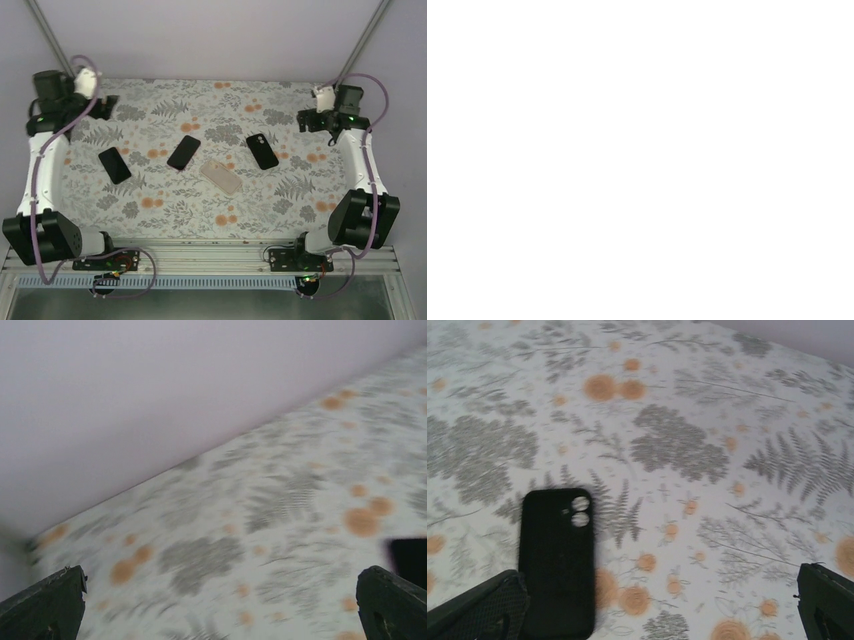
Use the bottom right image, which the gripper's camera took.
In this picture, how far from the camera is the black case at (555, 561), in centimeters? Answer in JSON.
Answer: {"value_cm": 29.9}
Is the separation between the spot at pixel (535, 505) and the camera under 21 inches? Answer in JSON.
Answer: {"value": true}
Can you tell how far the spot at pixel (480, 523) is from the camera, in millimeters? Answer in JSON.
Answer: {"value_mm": 312}
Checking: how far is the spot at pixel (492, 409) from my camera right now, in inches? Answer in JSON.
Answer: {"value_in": 13.9}
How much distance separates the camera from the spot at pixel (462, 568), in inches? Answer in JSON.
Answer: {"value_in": 11.7}
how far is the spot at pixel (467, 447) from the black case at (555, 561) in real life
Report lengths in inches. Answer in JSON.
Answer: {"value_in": 6.6}
